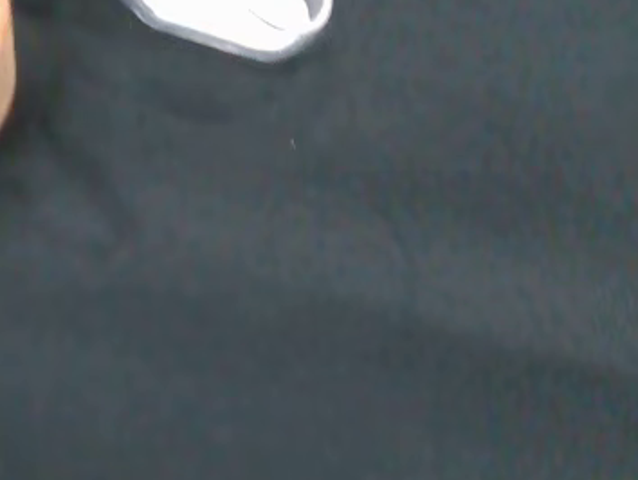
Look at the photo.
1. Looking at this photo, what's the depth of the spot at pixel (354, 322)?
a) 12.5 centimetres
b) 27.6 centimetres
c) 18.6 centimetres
b
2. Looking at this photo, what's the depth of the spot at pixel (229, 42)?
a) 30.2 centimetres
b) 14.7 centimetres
a
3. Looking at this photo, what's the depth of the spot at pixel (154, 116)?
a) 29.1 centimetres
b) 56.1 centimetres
a
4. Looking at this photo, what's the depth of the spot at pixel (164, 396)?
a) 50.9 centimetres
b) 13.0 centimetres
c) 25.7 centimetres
c
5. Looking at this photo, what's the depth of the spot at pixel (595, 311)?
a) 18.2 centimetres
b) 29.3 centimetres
b
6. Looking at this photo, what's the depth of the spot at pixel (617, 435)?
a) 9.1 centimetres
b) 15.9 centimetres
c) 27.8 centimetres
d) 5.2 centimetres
c
